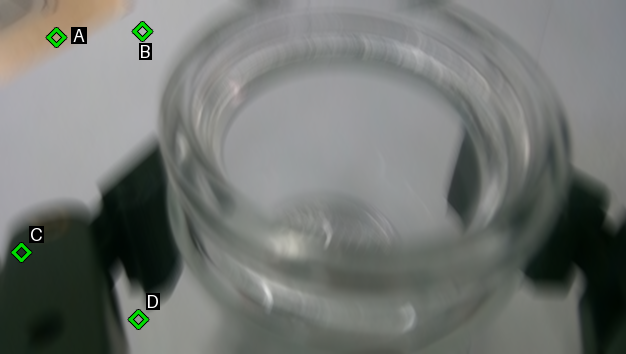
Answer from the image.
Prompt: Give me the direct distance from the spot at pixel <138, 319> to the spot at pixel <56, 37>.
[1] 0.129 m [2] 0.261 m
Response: [2]

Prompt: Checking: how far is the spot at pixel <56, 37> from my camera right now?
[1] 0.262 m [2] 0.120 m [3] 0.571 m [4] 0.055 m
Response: [1]

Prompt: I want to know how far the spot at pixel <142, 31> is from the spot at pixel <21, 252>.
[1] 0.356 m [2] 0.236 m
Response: [2]

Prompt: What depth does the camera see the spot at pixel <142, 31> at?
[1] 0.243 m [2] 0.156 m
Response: [1]

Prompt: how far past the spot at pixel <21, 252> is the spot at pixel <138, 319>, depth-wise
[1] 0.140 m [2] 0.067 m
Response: [2]

